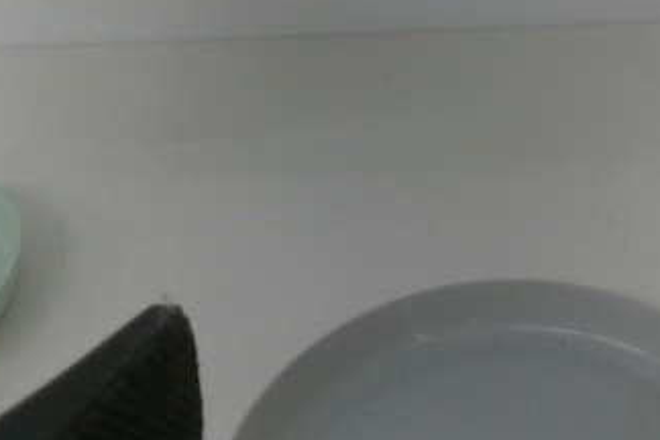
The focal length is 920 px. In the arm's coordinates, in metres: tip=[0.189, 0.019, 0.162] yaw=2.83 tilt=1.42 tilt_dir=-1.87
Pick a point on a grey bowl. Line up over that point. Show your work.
Grey bowl: pixel (487, 388)
Going straight down, the gripper lands: below the picture
Offset right in the picture ≈ 0.008 m
Offset up in the picture ≈ 0.167 m
Picture right, in the arm's axes = (cos(yaw), sin(yaw)) = (cos(2.83), sin(2.83)) = (-0.952, 0.307)
Picture up, in the arm's axes = (-sin(yaw), cos(yaw)) = (-0.307, -0.952)
Move = offset right × picture right + offset up × picture up = 0.008 × (-0.952, 0.307) + 0.167 × (-0.307, -0.952) = (-0.059, -0.157) m
Target = tip + move = (0.189, 0.019) + (-0.059, -0.157) = (0.130, -0.138) m
Distance to move = √((-0.059)² + (-0.157)²) = 0.168 m
Lined up already (within 0.02 m)? 0.168 ≥ 0.02, so no
